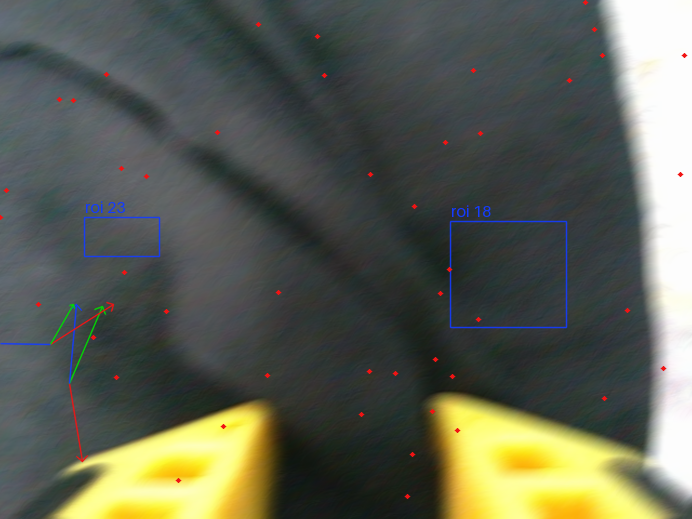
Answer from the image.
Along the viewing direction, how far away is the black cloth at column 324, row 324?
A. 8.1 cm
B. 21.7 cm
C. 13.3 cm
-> A. 8.1 cm
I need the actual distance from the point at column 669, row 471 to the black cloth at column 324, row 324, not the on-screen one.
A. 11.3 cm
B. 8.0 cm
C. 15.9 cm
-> B. 8.0 cm
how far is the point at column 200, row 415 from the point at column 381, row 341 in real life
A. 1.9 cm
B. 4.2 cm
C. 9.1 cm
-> B. 4.2 cm
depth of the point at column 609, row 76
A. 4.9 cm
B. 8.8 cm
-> B. 8.8 cm
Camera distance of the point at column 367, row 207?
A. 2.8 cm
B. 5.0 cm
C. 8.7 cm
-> C. 8.7 cm
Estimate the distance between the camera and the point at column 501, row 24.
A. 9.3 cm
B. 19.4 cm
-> A. 9.3 cm
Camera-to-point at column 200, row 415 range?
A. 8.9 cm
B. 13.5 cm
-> A. 8.9 cm
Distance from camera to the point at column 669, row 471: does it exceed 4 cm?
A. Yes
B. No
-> A. Yes
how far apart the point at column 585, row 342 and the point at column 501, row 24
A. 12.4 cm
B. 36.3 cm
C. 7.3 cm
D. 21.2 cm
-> C. 7.3 cm
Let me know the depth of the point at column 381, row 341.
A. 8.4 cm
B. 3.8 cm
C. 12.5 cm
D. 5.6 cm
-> A. 8.4 cm
